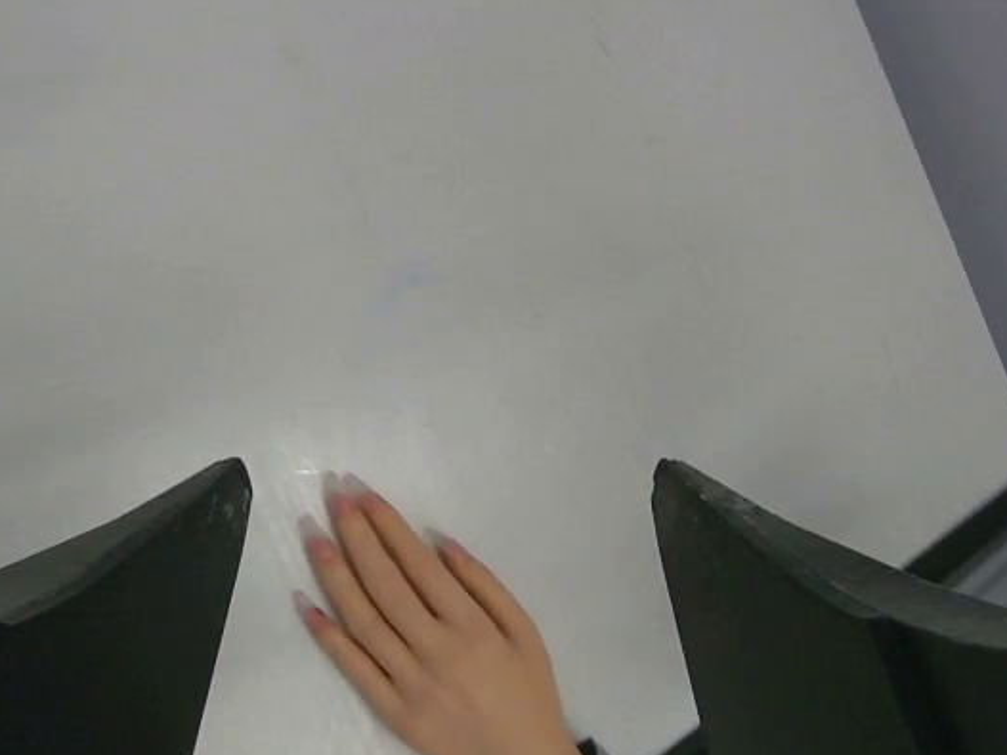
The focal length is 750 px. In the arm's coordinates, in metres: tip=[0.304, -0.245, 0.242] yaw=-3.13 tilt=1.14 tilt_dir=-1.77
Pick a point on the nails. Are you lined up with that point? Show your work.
Nails: pixel (342, 486)
Going straight down, the gripper lands at: (256, 520)
Offset right in the image ~ 0.041 m
Offset up in the image ~ 0.018 m
Image right, in the arm's axes = (cos(yaw), sin(yaw)) = (cos(-3.13), sin(-3.13)) = (-1.000, -0.012)
Image up, in the arm's axes = (-sin(yaw), cos(yaw)) = (0.012, -1.000)
Move = offset right * image right + offset up * image up = 0.041 * (-1.000, -0.012) + 0.018 * (0.012, -1.000) = (-0.041, -0.018) m
Goal = tip + move = (0.304, -0.245) + (-0.041, -0.018) = (0.263, -0.263) m
Distance to move = sqrt((-0.041)**2 + (-0.018)**2) = 0.045 m
Lined up (within 0.02 m)? 0.045 >= 0.02, so no
